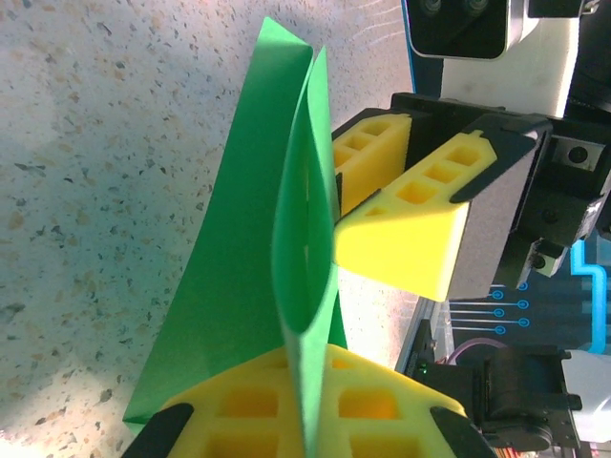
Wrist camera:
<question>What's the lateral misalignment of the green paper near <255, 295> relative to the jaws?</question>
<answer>Left: 1.6 cm</answer>
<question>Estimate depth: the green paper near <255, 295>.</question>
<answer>~10.6 cm</answer>
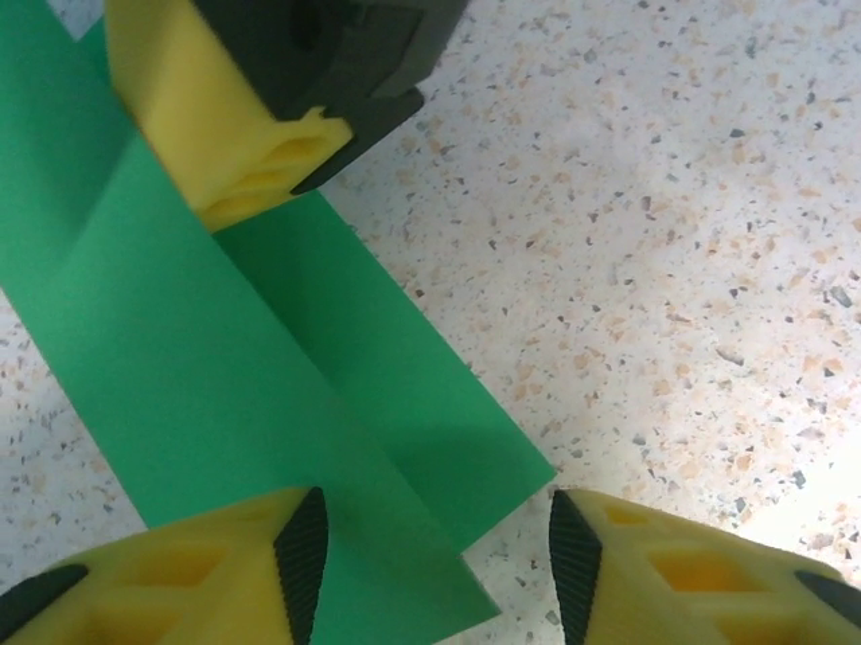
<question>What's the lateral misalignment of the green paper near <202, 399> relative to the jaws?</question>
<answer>Left: 5.0 cm</answer>
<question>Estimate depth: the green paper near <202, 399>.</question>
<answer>~11.1 cm</answer>
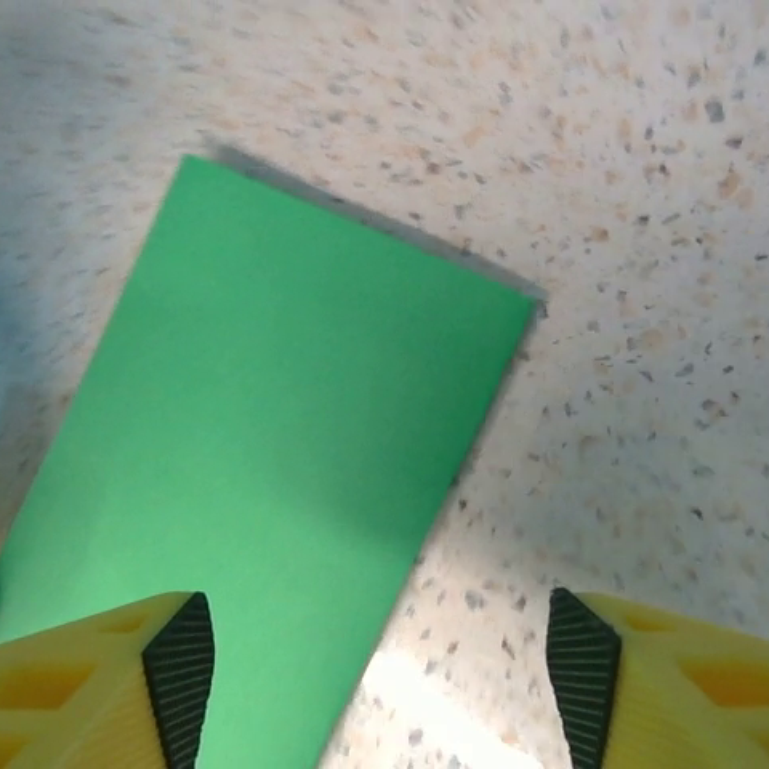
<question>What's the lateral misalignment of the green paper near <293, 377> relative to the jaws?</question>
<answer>Left: 2.0 cm</answer>
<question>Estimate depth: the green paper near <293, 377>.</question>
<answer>~14.5 cm</answer>
